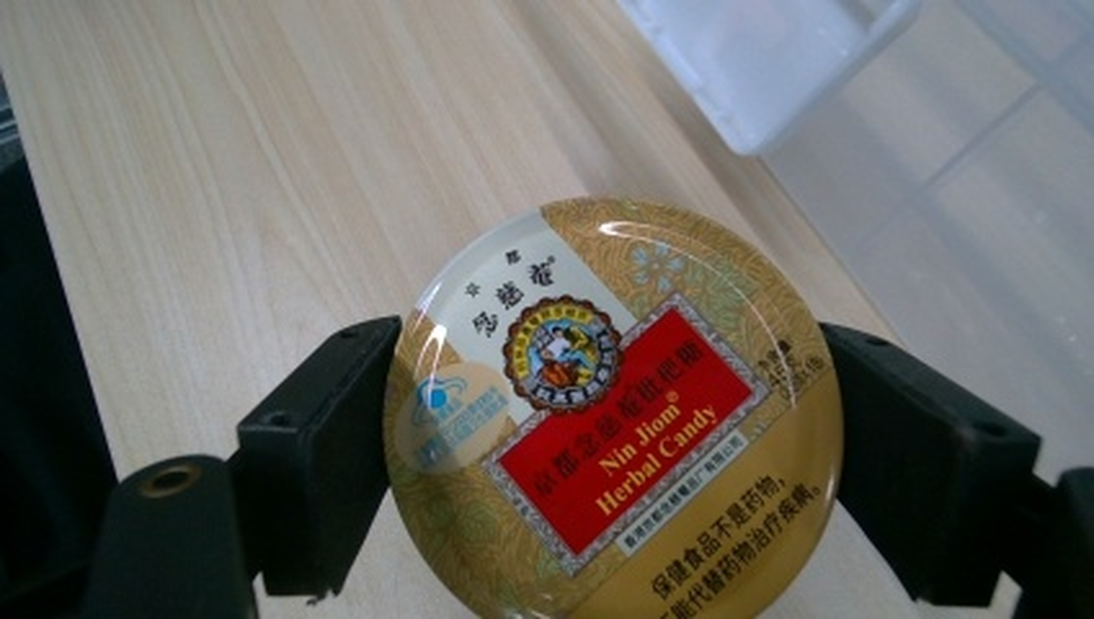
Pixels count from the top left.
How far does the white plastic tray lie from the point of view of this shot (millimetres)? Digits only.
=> 141
